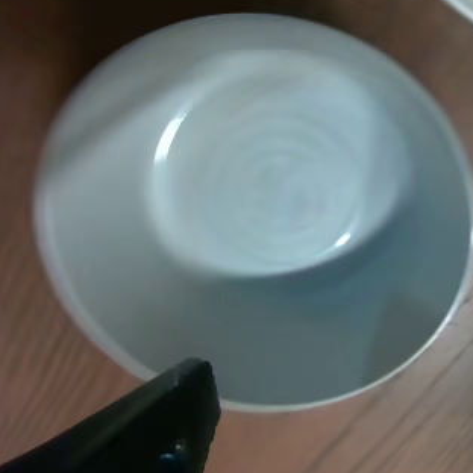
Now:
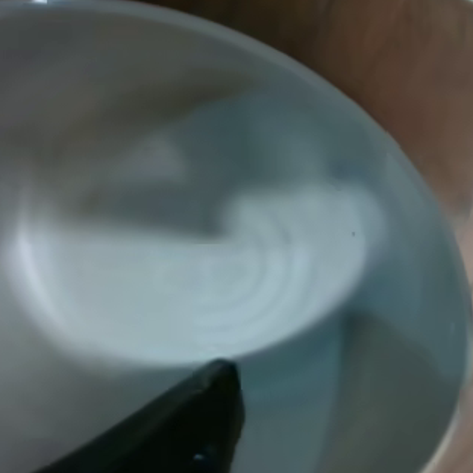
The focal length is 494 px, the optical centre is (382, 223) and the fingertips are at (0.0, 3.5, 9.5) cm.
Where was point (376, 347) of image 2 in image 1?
[398, 268]
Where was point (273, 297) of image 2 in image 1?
[327, 229]
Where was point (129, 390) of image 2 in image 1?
[216, 292]
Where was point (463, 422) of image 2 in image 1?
[456, 333]
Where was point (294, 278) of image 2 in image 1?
[343, 215]
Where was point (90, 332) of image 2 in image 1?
[189, 240]
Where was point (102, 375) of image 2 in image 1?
[197, 283]
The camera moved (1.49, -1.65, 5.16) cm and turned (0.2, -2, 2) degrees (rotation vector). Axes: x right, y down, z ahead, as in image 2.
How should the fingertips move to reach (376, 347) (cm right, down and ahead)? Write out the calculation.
In image 1: (398, 268)
Lens distortion: small
Without the rotation = (398, 268) rotated by (-0.2, 2, -2) degrees = (417, 269)
Shift in y = 269 - 347 = -78 px
Pixels from centre = 269 - 223 = 46 px
Depth = (focal length * move down - pixels from centre * move ahead) / shift = (494 * (-1.65) - 46 * 5.16) / (-78) = (-815.1 - 237.36) / (-78) = -1052.46 / (-78) = 13.5 cm
Right of the camera = (x - centre x) * depth / focal length = (376 - 382) * 13.5 / 494 = -0.2 cm
Down from the camera = (y - centre y) * depth / focal length = (347 - 223) * 13.5 / 494 = 3.4 cm
From the fingertips = (right, down, depth) - fingertips = (-0.2, 3.4, 13.5) - (0.0, 3.5, 9.5) = (-0.2, -0.1, 4.0) cm
If I closed now, would that point be between the fingertips? no
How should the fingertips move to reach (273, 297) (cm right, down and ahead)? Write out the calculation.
In image 1: (327, 229)
Lens distortion: small
Without the rotation = (327, 229) rotated by (-0.2, 2, -2) degrees = (345, 232)
Shift in x = 345 - 273 = 72 px
Pixels from centre = 345 - 382 = -37 px
Depth = (focal length * move right - pixels from centre * move ahead) / shift = (494 * 1.49 - (-37) * 5.16) / 72 = (736.06 - (-190.92)) / 72 = 926.98 / 72 = 12.9 cm
Right of the camera = (x - centre x) * depth / focal length = (273 - 382) * 12.9 / 494 = -2.8 cm
Down from the camera = (y - centre y) * depth / focal length = (297 - 223) * 12.9 / 494 = 1.9 cm
From the fingertips = (right, down, depth) - fingertips = (-2.8, 1.9, 12.9) - (0.0, 3.5, 9.5) = (-2.8, -1.6, 3.4) cm
If I closed now, would that point be between the fingertips? no
